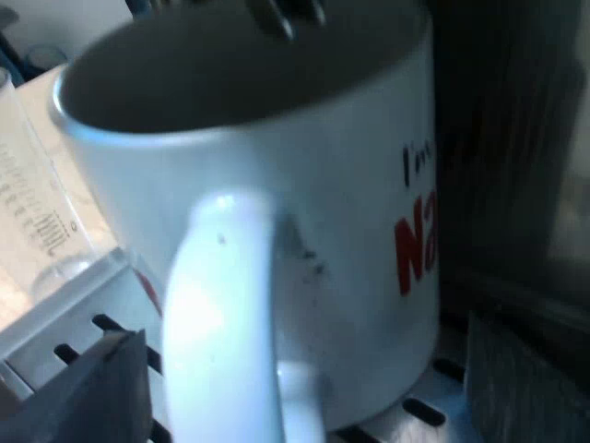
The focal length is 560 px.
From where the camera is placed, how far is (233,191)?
9.7 centimetres

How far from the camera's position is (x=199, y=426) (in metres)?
0.08

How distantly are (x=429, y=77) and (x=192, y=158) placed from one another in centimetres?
5.1

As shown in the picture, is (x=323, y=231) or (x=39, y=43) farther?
(x=39, y=43)

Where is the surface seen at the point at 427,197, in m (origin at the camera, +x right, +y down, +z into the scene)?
(0.028, -0.008, 0.127)

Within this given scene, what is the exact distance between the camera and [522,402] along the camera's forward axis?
0.301 ft

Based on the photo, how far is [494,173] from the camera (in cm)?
15.8

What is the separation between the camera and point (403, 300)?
0.14 metres

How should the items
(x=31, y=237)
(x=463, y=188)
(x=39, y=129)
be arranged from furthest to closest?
(x=39, y=129) → (x=31, y=237) → (x=463, y=188)

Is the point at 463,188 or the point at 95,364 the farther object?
the point at 463,188

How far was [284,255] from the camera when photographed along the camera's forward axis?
107 millimetres

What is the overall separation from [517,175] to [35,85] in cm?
50.3

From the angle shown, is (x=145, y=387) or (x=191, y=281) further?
(x=145, y=387)

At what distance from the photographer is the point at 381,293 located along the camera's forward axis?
12.7 centimetres

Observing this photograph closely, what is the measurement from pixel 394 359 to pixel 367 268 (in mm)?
36

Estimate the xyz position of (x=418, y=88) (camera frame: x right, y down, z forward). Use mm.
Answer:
(22, -27, 108)

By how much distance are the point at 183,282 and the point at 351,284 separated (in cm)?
4.6

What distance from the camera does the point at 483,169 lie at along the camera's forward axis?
0.16m

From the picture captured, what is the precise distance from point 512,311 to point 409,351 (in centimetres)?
4.3

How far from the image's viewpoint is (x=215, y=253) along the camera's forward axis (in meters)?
0.09

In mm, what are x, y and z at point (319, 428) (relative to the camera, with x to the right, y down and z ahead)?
(4, 45, 130)

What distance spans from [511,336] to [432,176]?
4.5cm

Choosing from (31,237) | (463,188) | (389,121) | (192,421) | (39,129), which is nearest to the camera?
(192,421)
